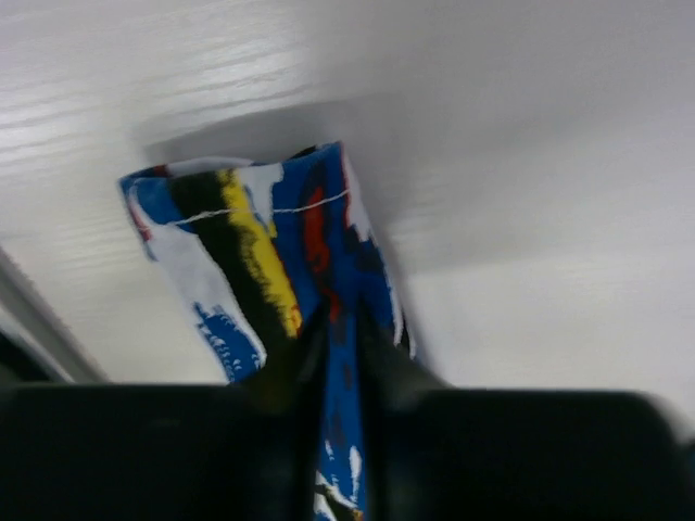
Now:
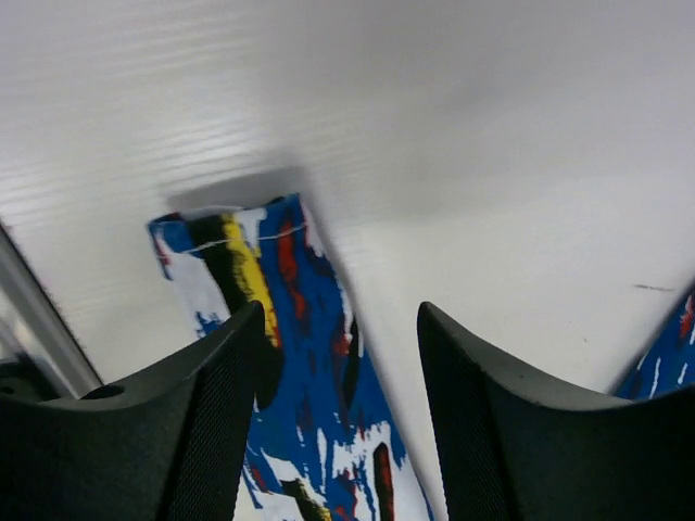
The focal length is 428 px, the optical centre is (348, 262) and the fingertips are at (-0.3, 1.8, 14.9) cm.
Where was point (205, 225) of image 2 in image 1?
[196, 186]
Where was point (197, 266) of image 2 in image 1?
[190, 244]
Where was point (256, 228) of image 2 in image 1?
[269, 195]
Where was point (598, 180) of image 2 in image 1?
out of view
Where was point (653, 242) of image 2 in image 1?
out of view
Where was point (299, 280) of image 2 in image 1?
[332, 272]
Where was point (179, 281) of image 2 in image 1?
[167, 263]
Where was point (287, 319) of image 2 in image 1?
[315, 320]
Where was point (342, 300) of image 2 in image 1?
[392, 303]
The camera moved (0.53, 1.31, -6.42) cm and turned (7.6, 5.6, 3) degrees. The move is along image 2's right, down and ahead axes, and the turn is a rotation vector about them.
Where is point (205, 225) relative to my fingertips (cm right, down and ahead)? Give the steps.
In image 1: (196, 186)
Lens distortion: small
With the camera's turn undone = (196, 186) rotated by (-7.6, -5.6, -3) degrees = (147, 251)
Disparity in x = 147 − 205 = -58 px
Pixels from centre = 147 − 348 = -201 px
Depth = (focal length × move right − pixels from centre × move ahead) / disparity = (428 × 0.53 − (-201) × (-6.42)) / (-58) = (226.84 − 1290.42) / (-58) = -1063.58 / (-58) = 18.3 cm
Right of the camera = (x − centre x) × depth / focal length = (205 − 348) × 18.3 / 428 = -6.1 cm
Down from the camera = (y − centre y) × depth / focal length = (225 − 262) × 18.3 / 428 = -1.6 cm
From the fingertips = (right, down, depth) − fingertips = (-6.1, -1.6, 18.3) − (-0.3, 1.8, 14.9) = (-5.8, -3.4, 3.4) cm
Between the fingers? no
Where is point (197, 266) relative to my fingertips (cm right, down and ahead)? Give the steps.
In image 1: (190, 244)
Lens distortion: small
With the camera's turn undone = (190, 244) rotated by (-7.6, -5.6, -3) degrees = (140, 311)
Disparity in x = 140 − 197 = -57 px
Pixels from centre = 140 − 348 = -208 px
Depth = (focal length × move right − pixels from centre × move ahead) / disparity = (428 × 0.53 − (-208) × (-6.42)) / (-57) = (226.84 − 1335.36) / (-57) = -1108.52 / (-57) = 19.4 cm
Right of the camera = (x − centre x) × depth / focal length = (197 − 348) × 19.4 / 428 = -6.8 cm
Down from the camera = (y − centre y) × depth / focal length = (266 − 262) × 19.4 / 428 = 0.2 cm
From the fingertips = (right, down, depth) − fingertips = (-6.8, 0.2, 19.4) − (-0.3, 1.8, 14.9) = (-6.5, -1.6, 4.5) cm
Between the fingers? no
